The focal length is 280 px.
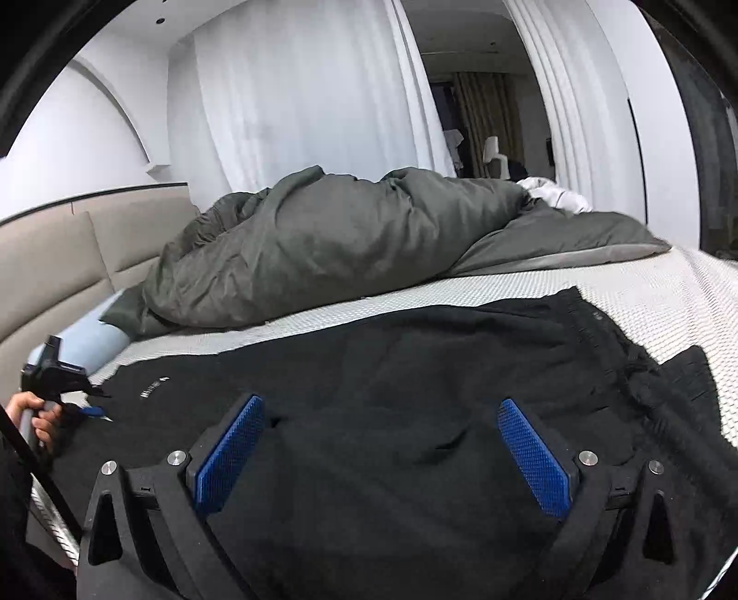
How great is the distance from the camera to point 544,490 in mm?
66

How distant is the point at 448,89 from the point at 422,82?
2464 mm

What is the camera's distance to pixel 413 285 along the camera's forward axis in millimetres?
603

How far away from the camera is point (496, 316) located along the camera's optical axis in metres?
0.31

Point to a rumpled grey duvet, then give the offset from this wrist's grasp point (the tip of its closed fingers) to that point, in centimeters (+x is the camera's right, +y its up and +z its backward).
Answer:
(322,245), offset (-10.9, 17.2, -42.4)

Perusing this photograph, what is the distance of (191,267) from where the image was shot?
2.204 feet

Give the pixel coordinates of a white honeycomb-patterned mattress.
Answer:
(669, 296)

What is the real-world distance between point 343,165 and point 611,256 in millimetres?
1699

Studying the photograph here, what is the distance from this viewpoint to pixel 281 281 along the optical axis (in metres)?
0.58

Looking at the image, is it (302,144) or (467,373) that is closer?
(467,373)

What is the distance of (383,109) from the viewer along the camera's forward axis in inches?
60.99

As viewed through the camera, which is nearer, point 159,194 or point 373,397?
point 373,397

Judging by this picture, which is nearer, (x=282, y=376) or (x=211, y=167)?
(x=282, y=376)

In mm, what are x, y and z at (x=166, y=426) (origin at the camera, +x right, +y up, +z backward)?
(-253, -135, -256)

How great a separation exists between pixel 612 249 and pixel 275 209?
755 millimetres

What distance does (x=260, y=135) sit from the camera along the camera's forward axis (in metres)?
1.63

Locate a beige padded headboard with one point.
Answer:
(55, 259)

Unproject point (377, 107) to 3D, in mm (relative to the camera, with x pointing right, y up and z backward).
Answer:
(3, 1363, -1545)

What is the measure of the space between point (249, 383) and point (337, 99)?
76.90 inches

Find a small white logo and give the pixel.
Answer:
(154,385)

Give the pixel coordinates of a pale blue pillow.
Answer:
[97,342]

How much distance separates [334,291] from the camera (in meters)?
0.59
